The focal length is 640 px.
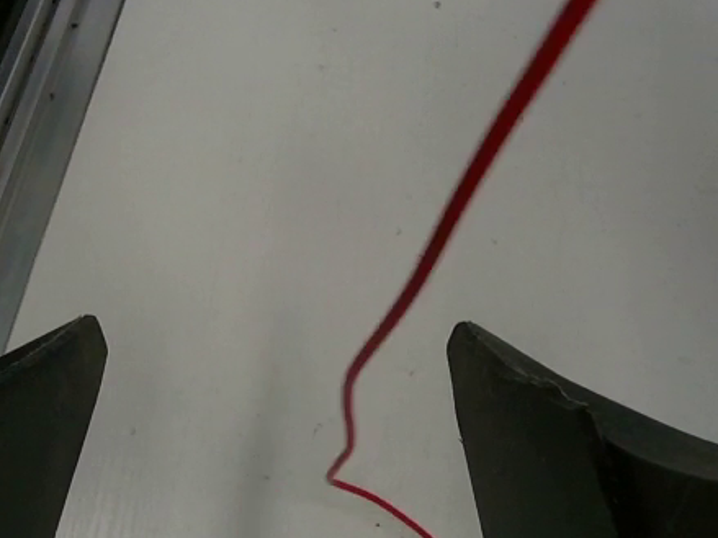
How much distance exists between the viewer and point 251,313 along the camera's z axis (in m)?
0.327

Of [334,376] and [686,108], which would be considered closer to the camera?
[334,376]

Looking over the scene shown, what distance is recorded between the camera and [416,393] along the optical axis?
325 mm

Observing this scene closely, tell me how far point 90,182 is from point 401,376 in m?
0.199

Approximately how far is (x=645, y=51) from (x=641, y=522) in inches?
18.15

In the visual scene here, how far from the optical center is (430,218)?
371 millimetres

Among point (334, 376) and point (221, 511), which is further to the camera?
point (334, 376)

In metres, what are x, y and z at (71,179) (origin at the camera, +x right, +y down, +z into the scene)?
(-0.159, -0.050, 0.341)

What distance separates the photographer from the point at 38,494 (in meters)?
0.109

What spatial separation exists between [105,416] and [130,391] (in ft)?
0.051

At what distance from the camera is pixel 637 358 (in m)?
0.355

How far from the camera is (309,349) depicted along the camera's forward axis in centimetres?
32.4

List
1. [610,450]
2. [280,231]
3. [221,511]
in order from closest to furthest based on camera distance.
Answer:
[610,450], [221,511], [280,231]

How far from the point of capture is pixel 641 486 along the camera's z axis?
0.073 metres

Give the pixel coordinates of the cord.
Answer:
(514, 110)

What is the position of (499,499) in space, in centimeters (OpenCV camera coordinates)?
(2.5, 4.2, 11.9)

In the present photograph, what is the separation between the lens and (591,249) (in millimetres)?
382

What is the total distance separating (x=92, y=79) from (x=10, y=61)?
51 mm
